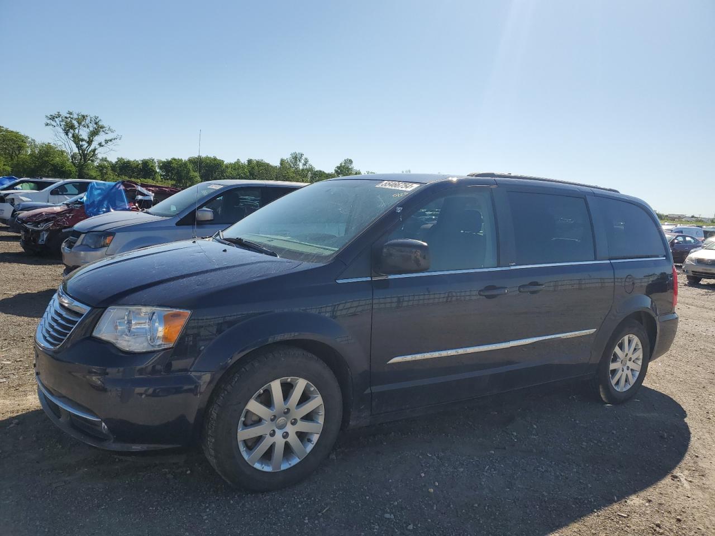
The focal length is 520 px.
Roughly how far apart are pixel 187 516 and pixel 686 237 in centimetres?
2513

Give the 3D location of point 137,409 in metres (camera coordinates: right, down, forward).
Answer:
(-1.07, 0.68, 2.53)

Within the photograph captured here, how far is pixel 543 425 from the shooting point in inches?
163

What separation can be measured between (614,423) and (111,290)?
392 cm

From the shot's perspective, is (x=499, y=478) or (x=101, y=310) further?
(x=499, y=478)

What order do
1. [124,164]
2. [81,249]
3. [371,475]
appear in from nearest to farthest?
[371,475] < [81,249] < [124,164]

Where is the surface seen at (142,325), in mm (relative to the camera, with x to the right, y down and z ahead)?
(-1071, 288, 2602)

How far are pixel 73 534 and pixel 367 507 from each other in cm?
144

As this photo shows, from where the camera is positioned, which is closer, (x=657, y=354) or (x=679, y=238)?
(x=657, y=354)

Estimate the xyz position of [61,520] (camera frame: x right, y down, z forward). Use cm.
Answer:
(-143, 122, 253)

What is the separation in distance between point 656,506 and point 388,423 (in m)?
1.71

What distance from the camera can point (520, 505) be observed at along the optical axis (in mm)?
2996

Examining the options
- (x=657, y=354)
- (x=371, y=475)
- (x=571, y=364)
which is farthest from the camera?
(x=657, y=354)

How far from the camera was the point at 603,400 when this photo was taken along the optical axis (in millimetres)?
4656

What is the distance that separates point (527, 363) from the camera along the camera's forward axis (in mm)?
3838

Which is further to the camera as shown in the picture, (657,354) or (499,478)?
(657,354)

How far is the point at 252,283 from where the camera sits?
281 cm

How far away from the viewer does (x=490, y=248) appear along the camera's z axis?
12.1 feet

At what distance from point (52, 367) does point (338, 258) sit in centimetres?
164

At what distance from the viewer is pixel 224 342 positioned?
2643 millimetres

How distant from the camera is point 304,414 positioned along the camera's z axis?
2920mm

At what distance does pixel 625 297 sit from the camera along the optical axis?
4.49m

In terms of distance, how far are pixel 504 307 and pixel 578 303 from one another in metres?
0.87
